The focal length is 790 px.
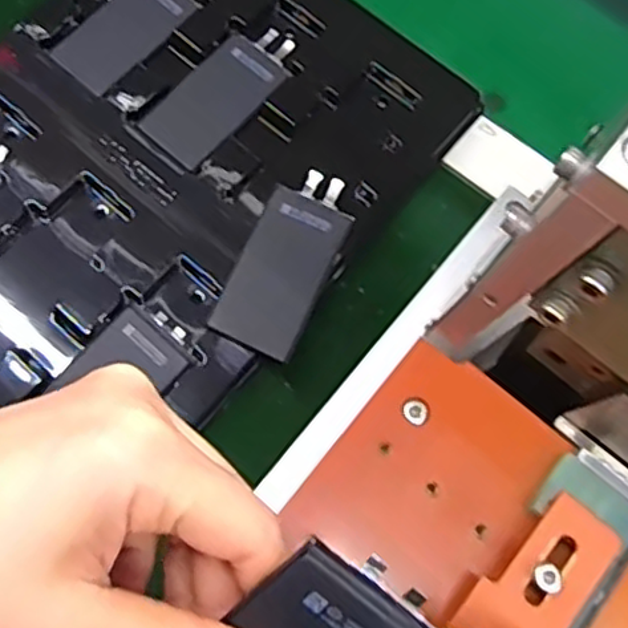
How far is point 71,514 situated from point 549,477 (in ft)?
0.545

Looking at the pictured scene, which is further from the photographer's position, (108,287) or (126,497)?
(108,287)

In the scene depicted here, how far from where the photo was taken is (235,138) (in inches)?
16.67

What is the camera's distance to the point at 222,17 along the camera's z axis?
438mm

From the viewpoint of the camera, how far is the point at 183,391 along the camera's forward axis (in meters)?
0.376

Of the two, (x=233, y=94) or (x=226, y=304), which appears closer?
(x=226, y=304)

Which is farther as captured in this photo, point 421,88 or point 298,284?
point 421,88

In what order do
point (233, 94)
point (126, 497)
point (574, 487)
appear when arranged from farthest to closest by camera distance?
point (233, 94), point (574, 487), point (126, 497)

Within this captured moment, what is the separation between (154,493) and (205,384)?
0.616 feet

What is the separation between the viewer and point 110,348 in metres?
0.380

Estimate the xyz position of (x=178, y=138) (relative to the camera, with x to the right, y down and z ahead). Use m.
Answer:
(-0.075, -0.096, 0.414)

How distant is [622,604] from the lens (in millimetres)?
275

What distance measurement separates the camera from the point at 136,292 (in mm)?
385

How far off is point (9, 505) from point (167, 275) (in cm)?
22.5

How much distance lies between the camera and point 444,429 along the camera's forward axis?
288 mm

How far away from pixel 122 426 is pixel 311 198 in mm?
240

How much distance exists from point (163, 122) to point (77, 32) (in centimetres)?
7.9

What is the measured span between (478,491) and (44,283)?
0.750ft

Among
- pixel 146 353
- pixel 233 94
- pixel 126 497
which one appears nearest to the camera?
pixel 126 497

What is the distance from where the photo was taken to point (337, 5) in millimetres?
441

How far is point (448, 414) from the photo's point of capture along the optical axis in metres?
0.288

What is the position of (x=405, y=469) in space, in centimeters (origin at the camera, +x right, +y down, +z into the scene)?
(3.0, 5.2, 28.5)

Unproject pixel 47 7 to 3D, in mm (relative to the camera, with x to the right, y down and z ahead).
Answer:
(-156, -179, 428)
